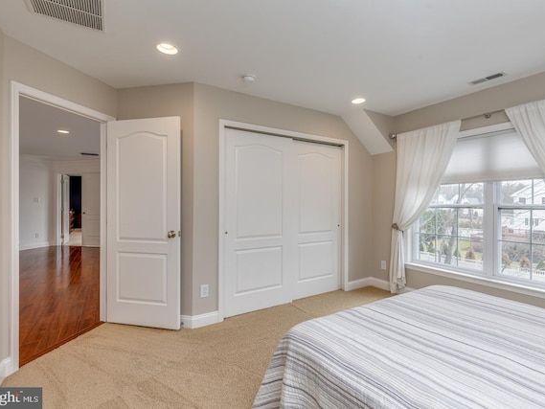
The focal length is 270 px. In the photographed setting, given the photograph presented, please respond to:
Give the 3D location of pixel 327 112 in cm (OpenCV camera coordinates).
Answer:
(72, -121, 359)

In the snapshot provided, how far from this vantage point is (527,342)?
1204 mm

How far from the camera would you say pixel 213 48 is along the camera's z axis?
7.03 ft

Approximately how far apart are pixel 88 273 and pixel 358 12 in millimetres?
5383

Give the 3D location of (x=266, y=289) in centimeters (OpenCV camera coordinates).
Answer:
(-6, 100, 322)

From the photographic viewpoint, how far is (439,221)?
11.0 ft

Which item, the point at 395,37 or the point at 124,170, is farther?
the point at 124,170

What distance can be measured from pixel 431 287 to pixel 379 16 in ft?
6.26

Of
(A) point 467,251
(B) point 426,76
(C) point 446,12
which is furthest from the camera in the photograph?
(A) point 467,251

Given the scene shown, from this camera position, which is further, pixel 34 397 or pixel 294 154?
pixel 294 154

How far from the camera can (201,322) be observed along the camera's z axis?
9.03ft

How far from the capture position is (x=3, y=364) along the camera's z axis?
6.47 ft

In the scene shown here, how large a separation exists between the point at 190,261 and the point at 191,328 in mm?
649

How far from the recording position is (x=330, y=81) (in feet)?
8.82

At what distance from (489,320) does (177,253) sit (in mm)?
2415

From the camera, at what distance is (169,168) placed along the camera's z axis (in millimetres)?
2672

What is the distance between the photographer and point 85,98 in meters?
2.57

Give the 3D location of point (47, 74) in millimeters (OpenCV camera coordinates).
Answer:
(-1791, -1040, 2259)

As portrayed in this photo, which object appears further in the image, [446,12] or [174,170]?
[174,170]

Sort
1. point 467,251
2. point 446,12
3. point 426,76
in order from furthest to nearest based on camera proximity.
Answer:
point 467,251 > point 426,76 > point 446,12

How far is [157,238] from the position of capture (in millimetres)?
2697

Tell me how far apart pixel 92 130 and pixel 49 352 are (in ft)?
11.5

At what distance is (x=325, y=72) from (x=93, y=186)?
286 inches
